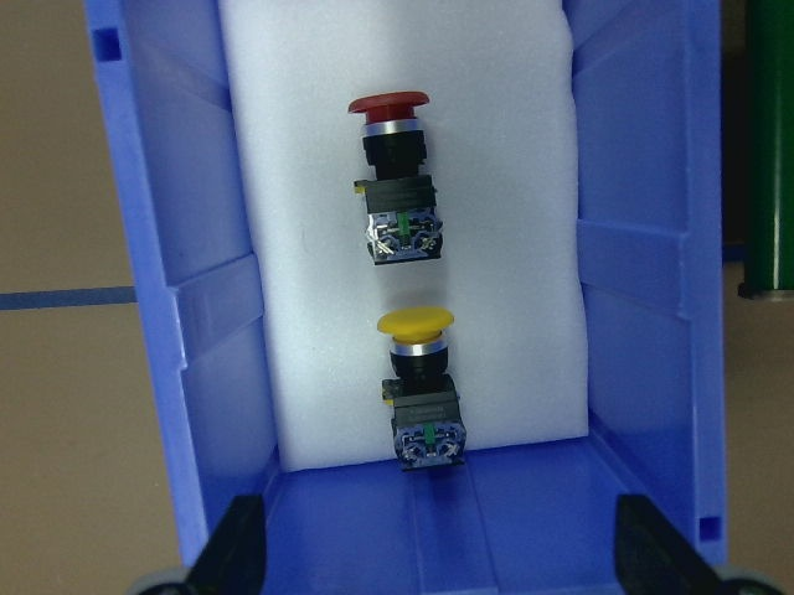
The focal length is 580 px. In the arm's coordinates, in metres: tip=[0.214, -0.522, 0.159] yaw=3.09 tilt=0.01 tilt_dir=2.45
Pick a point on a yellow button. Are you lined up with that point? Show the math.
Yellow button: pixel (412, 325)
Where the gripper would land: (425, 387)
Gap right in the image ~ -0.006 m
Gap up in the image ~ 0.032 m
Image right, in the arm's axes = (cos(yaw), sin(yaw)) = (cos(3.09), sin(3.09)) = (-0.999, 0.052)
Image up, in the arm's axes = (-sin(yaw), cos(yaw)) = (-0.052, -0.999)
Move = gap right * image right + gap up * image up = -0.006 * (-0.999, 0.052) + 0.032 * (-0.052, -0.999) = (0.004, -0.032) m
New position = tip + move = (0.214, -0.522) + (0.004, -0.032) = (0.218, -0.554) m
Length of the move = sqrt(0.004**2 + (-0.032)**2) = 0.032 m
Lined up (within 0.02 m)? 0.032 >= 0.02, so no
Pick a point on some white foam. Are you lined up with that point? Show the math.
White foam: pixel (489, 61)
Where the gripper would land: (425, 387)
Gap right in the image ~ 0.034 m
Gap up in the image ~ 0.159 m
Image right, in the arm's axes = (cos(yaw), sin(yaw)) = (cos(3.09), sin(3.09)) = (-0.999, 0.052)
Image up, in the arm's axes = (-sin(yaw), cos(yaw)) = (-0.052, -0.999)
Move = gap right * image right + gap up * image up = 0.034 * (-0.999, 0.052) + 0.159 * (-0.052, -0.999) = (-0.042, -0.157) m
New position = tip + move = (0.214, -0.522) + (-0.042, -0.157) = (0.172, -0.679) m
Length of the move = sqrt((-0.042)**2 + (-0.157)**2) = 0.163 m
Lined up (within 0.02 m)? 0.163 >= 0.02, so no
